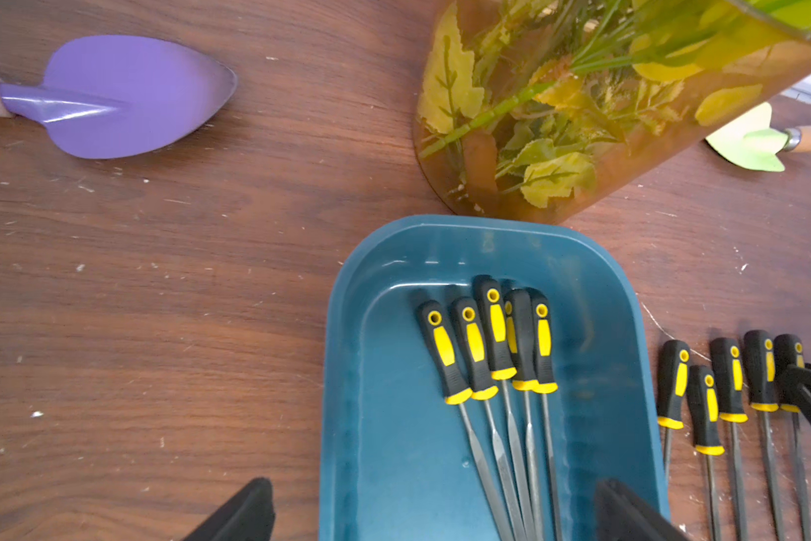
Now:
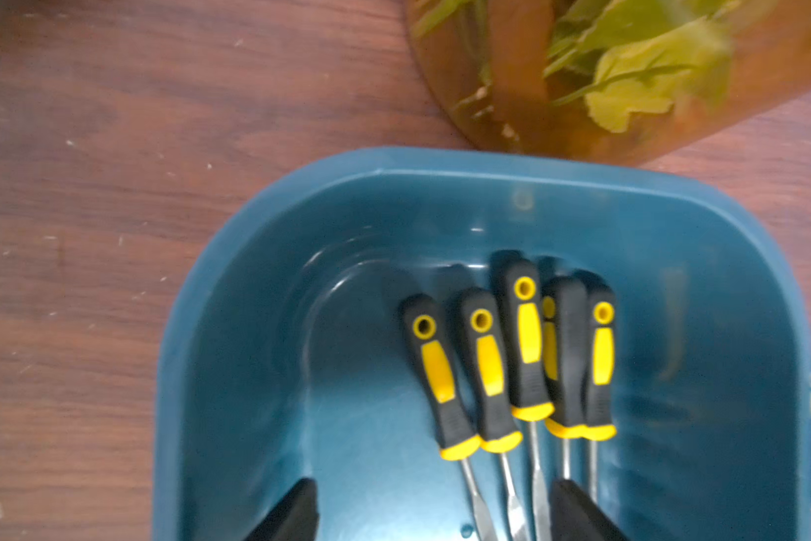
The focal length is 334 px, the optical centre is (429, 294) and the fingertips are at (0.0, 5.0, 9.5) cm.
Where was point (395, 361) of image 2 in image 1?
[416, 342]
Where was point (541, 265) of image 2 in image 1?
[503, 284]
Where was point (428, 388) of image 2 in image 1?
[437, 359]
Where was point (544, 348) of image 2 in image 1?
[508, 333]
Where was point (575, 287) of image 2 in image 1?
[523, 294]
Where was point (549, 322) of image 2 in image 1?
[509, 317]
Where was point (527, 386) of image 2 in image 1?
[498, 356]
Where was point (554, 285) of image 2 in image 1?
[510, 294]
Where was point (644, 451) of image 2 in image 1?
[576, 399]
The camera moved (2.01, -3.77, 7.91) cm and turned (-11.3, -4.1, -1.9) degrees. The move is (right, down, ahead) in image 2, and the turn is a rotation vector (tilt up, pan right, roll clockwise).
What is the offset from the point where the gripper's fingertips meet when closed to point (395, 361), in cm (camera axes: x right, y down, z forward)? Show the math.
Match in image 1: (416, 342)
Lens distortion: small
Without the rotation = (416, 342) rotated by (11.3, 4.1, 1.9) degrees = (440, 276)
Shift in y = 276 − 361 = -85 px
Pixels from centre = 276 − 294 = -18 px
Depth = (focal length × move down − pixels from centre × move ahead) / shift = (334 × (-3.77) − (-18) × 7.91) / (-85) = (-1259.18 − (-142.38)) / (-85) = -1116.8 / (-85) = 13.1 cm
Right of the camera ≈ -1.3 cm
Down from the camera ≈ 2.5 cm
From the fingertips = (right, down, depth) − fingertips = (-1.3, 2.5, 13.1) − (0.0, 5.0, 9.5) = (-1.3, -2.5, 3.6) cm
If I closed now, would that point be between the fingertips? no
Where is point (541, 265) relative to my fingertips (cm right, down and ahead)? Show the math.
Match in image 1: (503, 284)
Lens distortion: small
Without the rotation = (503, 284) rotated by (11.3, 4.1, 1.9) degrees = (532, 219)
Shift in y = 219 − 265 = -46 px
Pixels from centre = 219 − 294 = -75 px
Depth = (focal length × move down − pixels from centre × move ahead) / shift = (334 × (-3.77) − (-75) × 7.91) / (-46) = (-1259.18 − (-593.25)) / (-46) = -665.93 / (-46) = 14.5 cm
Right of the camera = (x − centre x) × depth / focal length = (541 − 429) × 14.5 / 334 = 4.9 cm
Down from the camera = (y − centre y) × depth / focal length = (265 − 294) × 14.5 / 334 = -1.3 cm
From the fingertips = (right, down, depth) − fingertips = (4.9, -1.3, 14.5) − (0.0, 5.0, 9.5) = (4.9, -6.3, 5.0) cm
If I closed now, would that point be between the fingertips? no
